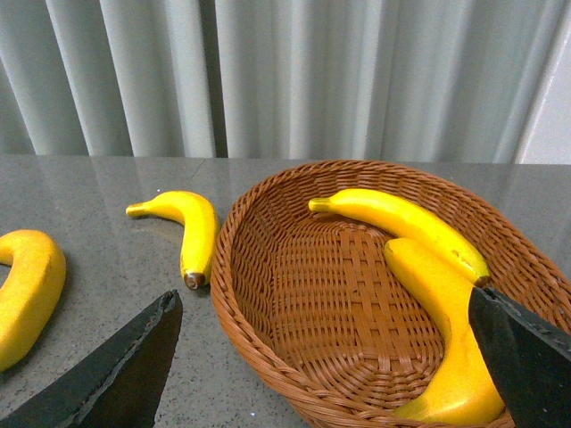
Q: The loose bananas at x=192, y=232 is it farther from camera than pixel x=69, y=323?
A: Yes
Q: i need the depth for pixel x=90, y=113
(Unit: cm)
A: 62.2 cm
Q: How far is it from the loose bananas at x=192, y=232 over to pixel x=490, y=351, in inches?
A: 12.2 in
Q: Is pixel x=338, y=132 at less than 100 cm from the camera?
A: Yes
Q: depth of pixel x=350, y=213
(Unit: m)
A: 0.398 m
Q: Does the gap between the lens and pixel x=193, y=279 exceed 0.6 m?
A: No
